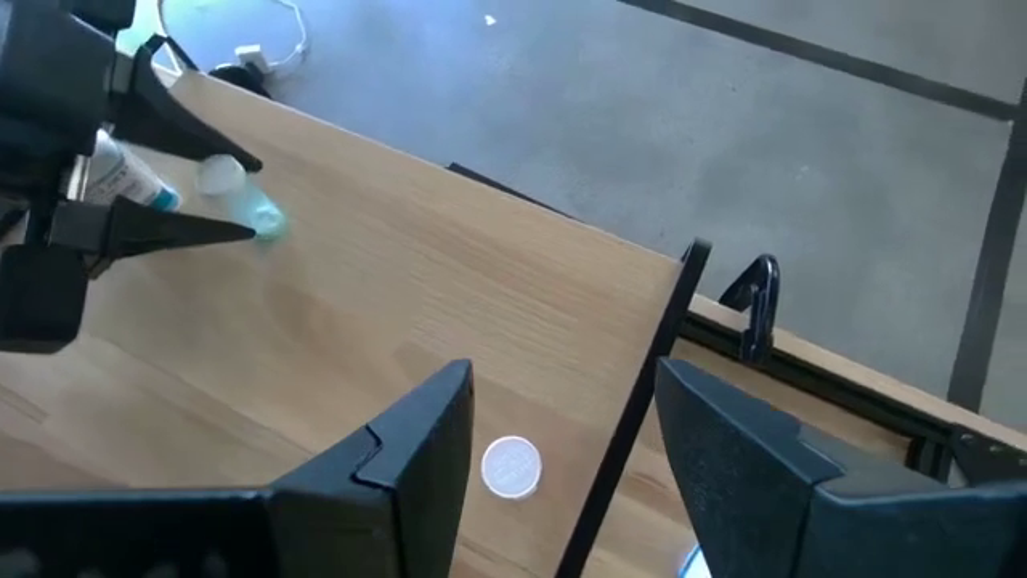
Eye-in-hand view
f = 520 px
If the white bottle at pixel (122, 177) tows the white cap at pixel (511, 463) behind it, which way is the pair heading in the image, left or right?

left

Scanning the image column by column from right to left, which do you reach first, the white cap at pixel (511, 463) or the white bottle at pixel (122, 177)?

the white cap

In a Cartesian frame with y pointing up over the image, would subtracting the y of the white cap at pixel (511, 463) from the y of the white bottle at pixel (122, 177) give a positive or negative number?

positive

